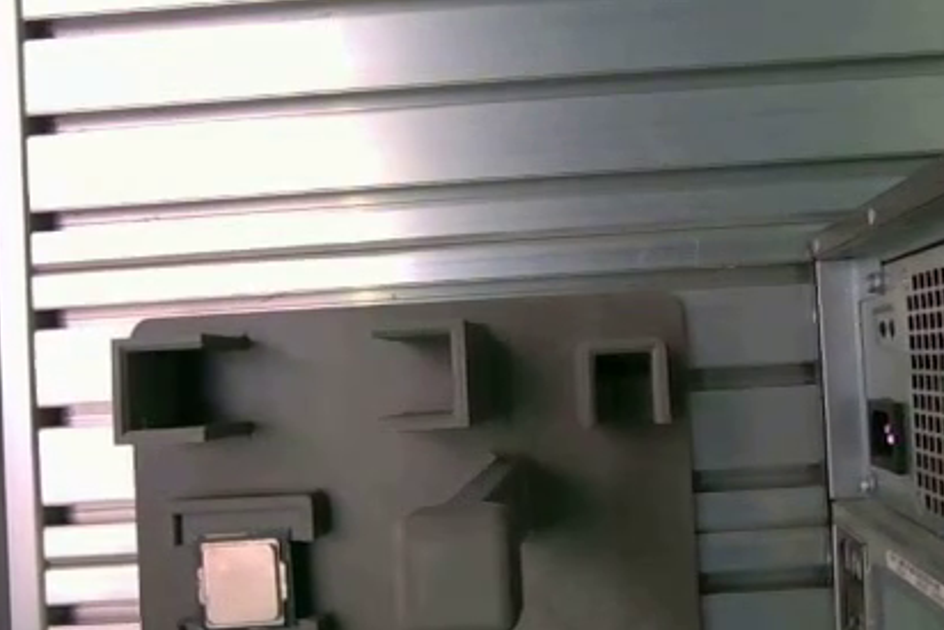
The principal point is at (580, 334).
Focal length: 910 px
What are the coordinates, in centimetres, of the cpu in a camera-centered frame with axes x right, y up, z backward?
Answer: (-12.8, -9.4, -34.1)
